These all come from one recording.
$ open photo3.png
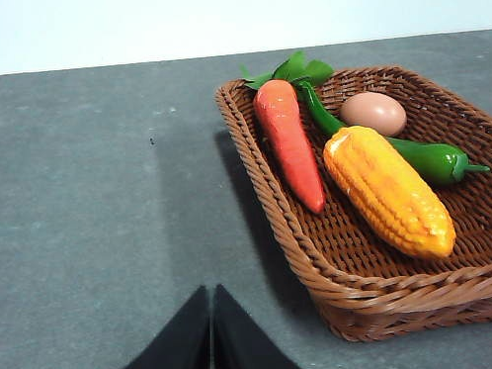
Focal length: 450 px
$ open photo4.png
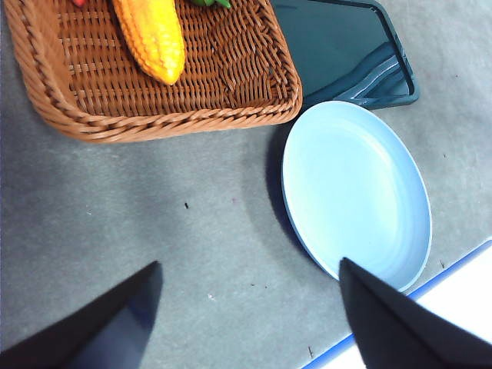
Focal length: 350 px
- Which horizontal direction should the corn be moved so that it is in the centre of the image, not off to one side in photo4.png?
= right
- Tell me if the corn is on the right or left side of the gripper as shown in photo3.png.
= right
